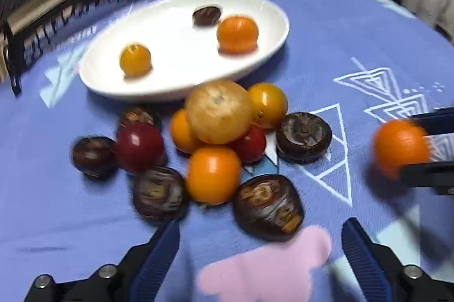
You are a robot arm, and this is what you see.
**Depth to the orange fruit at [214, 167], please. (in inches) No need to be exact.**
The scene depth at the orange fruit at [214, 167] is 6 inches.

**Give an estimate of the distance between the white plate at [185, 58] and the orange fruit at [214, 167]. (in inches) No need to be exact.**
A straight line from the white plate at [185, 58] to the orange fruit at [214, 167] would be 7 inches long.

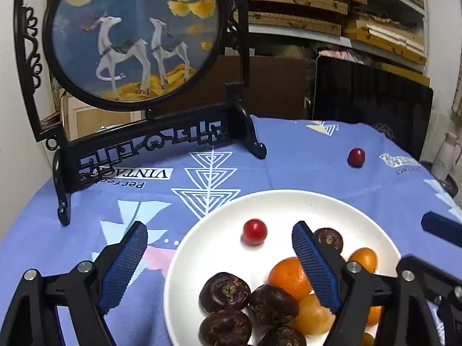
**Depth to the small red fruit at [255, 231], please. (in inches) No need to be exact.**
The scene depth at the small red fruit at [255, 231] is 9 inches.

**Give an estimate of the distance between the white plate at [211, 249] and the dark brown wrinkled fruit at [224, 290]. (in inches) No need to be exact.**
A straight line from the white plate at [211, 249] to the dark brown wrinkled fruit at [224, 290] would be 2 inches long.

